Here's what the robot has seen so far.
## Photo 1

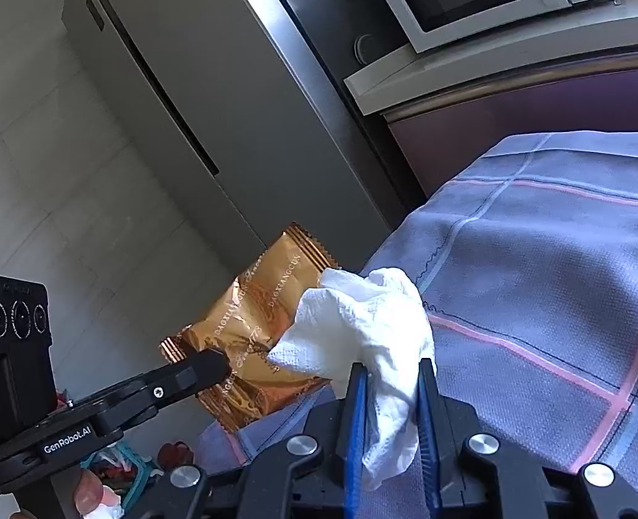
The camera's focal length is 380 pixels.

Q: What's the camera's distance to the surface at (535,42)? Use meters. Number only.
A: 0.408
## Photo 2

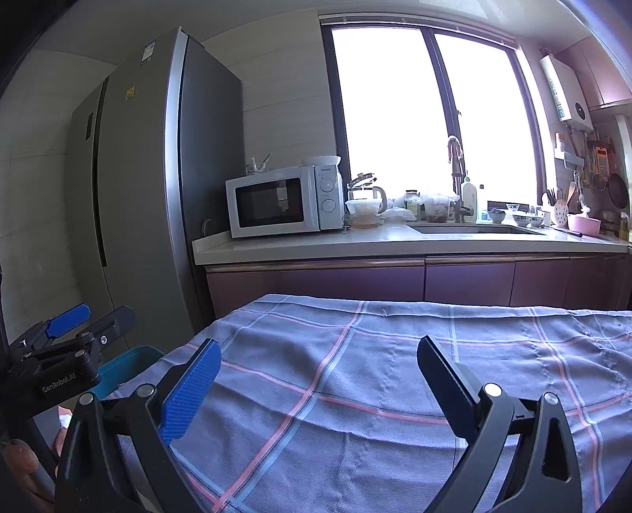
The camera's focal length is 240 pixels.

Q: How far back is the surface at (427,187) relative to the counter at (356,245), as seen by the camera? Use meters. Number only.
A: 0.467
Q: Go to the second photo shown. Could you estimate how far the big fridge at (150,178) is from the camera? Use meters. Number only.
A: 0.607
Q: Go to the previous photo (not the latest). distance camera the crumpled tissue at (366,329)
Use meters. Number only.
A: 0.118
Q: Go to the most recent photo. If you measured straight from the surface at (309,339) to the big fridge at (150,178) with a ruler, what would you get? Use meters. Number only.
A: 0.719
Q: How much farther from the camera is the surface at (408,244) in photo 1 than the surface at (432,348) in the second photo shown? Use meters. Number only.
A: 0.206
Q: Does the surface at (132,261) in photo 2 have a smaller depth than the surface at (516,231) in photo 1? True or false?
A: false
